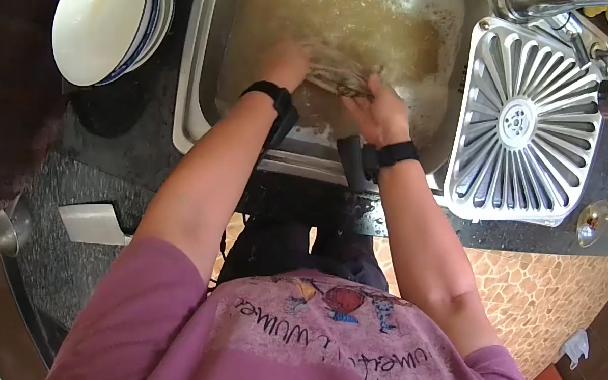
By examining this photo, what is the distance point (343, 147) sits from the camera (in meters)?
0.37

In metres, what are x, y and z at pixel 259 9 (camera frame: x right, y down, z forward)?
(-0.078, -0.302, 0.462)

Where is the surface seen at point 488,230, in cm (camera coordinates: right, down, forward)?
(33.6, 7.9, 50.1)

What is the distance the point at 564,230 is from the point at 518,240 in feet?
0.47

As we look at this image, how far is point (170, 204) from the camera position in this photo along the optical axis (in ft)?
0.87

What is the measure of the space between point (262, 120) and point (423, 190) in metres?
0.21

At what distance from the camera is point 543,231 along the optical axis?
19.83 inches

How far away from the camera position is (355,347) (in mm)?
214

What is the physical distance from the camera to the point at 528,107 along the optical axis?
46.2cm

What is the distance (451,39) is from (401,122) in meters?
0.23

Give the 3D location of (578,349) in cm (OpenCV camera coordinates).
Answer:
(212.4, 131.6, 150.2)

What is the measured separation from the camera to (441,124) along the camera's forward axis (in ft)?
1.67

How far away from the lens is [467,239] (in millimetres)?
510

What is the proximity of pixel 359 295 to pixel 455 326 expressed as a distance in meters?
0.10

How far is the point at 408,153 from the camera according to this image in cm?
37.2

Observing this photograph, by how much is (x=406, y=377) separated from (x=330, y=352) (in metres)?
0.06

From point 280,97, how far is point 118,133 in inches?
11.40

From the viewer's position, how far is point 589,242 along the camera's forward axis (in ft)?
1.55
